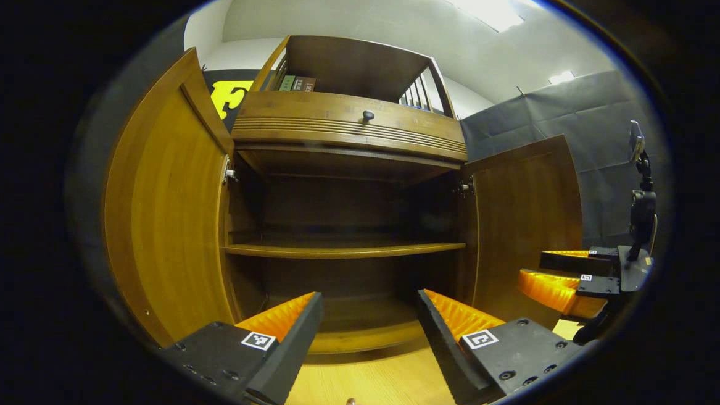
The shoe cabinet at (345, 129) is how far from the point at (462, 89) (mm)?
Answer:
The vector from the point at (462, 89) to the shoe cabinet at (345, 129) has a length of 2224 millimetres.
Identify whichever of the point at (451, 212) and the shoe cabinet at (345, 129) lies farther from the camera.
Answer:
As for the point at (451, 212) and the shoe cabinet at (345, 129), the farther away is the point at (451, 212).
Calculate the distance from the point at (348, 80) to the drawer knob at (368, 116). Give it in mm.
Answer:
From the point at (348, 80) to the drawer knob at (368, 116) it is 577 millimetres.
which of the point at (348, 80) and the drawer knob at (368, 116) does the camera see from farther away
Answer:
Between the point at (348, 80) and the drawer knob at (368, 116), the greater distance from the camera belongs to the point at (348, 80).
Which is farther from the spot the photo was taken from, the point at (255, 285) or the point at (284, 247)?
Answer:
Between the point at (255, 285) and the point at (284, 247), the greater distance from the camera belongs to the point at (255, 285).
Tell me the distance from the viewpoint to the point at (311, 81). Give it in mm.
Answer:
The point at (311, 81) has a depth from the camera of 635 millimetres.
